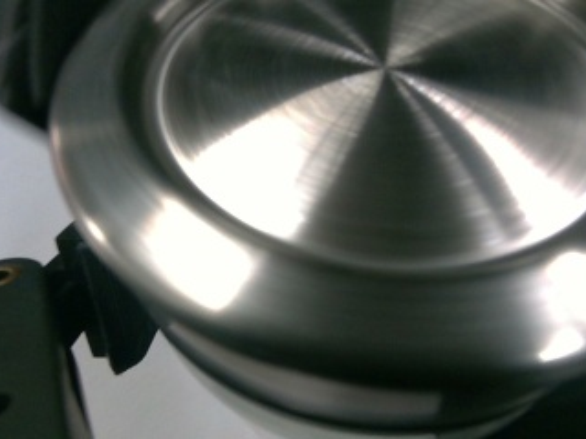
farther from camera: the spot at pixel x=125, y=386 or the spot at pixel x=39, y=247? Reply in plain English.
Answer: The spot at pixel x=39, y=247 is the more distant one.
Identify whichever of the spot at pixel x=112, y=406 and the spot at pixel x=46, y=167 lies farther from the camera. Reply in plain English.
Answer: I think the spot at pixel x=46, y=167.
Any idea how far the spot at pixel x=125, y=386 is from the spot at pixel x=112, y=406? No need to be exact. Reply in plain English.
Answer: Around 11 millimetres, point to point.
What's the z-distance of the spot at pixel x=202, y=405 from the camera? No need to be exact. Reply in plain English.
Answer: Looks like 208 millimetres.
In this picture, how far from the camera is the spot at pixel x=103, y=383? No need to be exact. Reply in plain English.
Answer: Around 215 millimetres.
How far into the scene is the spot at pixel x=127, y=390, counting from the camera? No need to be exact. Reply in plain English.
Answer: It's 212 millimetres away.
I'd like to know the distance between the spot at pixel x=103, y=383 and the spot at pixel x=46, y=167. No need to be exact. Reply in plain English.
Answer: 183 millimetres or so.
